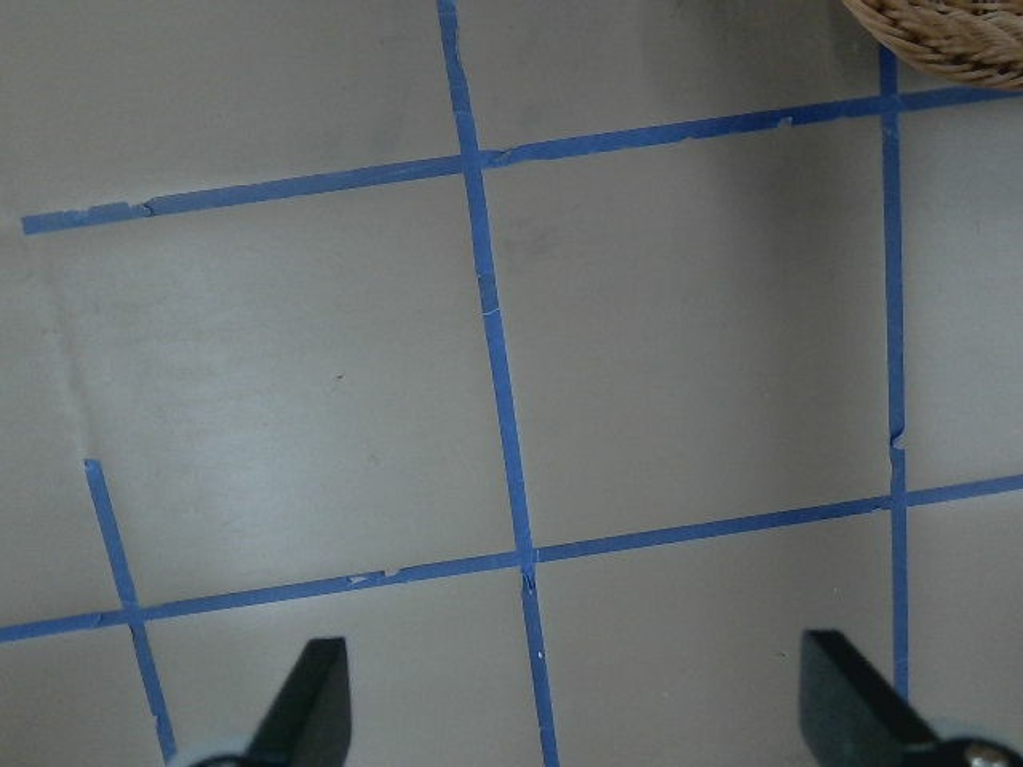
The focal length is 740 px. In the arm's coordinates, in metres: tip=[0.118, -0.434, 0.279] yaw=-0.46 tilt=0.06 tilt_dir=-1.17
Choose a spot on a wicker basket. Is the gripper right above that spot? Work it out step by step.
Wicker basket: pixel (964, 40)
Going straight down, the gripper lands at: (515, 410)
Error right in the picture ≈ 0.216 m
Error up in the picture ≈ 0.185 m
Picture right, in the arm's axes = (cos(yaw), sin(yaw)) = (cos(-0.46), sin(-0.46)) = (0.896, -0.444)
Picture up, in the arm's axes = (-sin(yaw), cos(yaw)) = (0.444, 0.896)
Move = error right × picture right + error up × picture up = 0.216 × (0.896, -0.444) + 0.185 × (0.444, 0.896) = (0.276, 0.070) m
New position = tip + move = (0.118, -0.434) + (0.276, 0.070) = (0.394, -0.364) m
Distance to move = √(0.276² + 0.070²) = 0.285 m
Lined up (within 0.02 m)? 0.285 ≥ 0.02, so no
